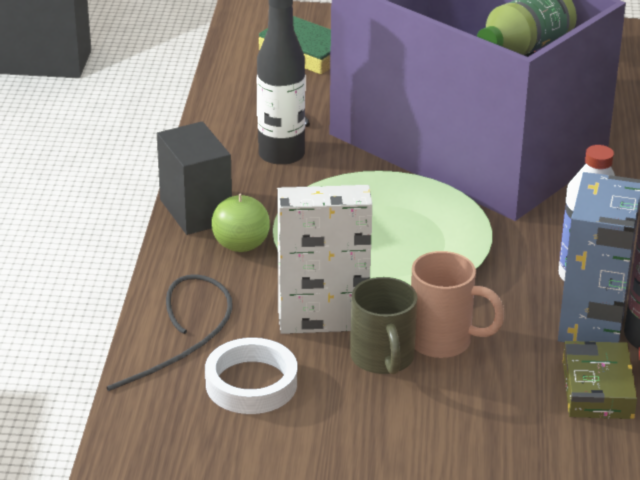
For the log: distance between the mug @ <383, 325> and point <417, 101> (meters)? Return JSON. -> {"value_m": 0.40}
What's the spatial distance between point <347, 358> and the box @ <599, 258> (meters)? Return JSON. -> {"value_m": 0.29}
What's the camera's distance to point <417, 101> (meters)? Return JSON. -> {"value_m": 2.11}
If I drew a straight line from point <289, 368> to point <632, 332>, how long would it be (meters)? Return JSON. -> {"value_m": 0.38}
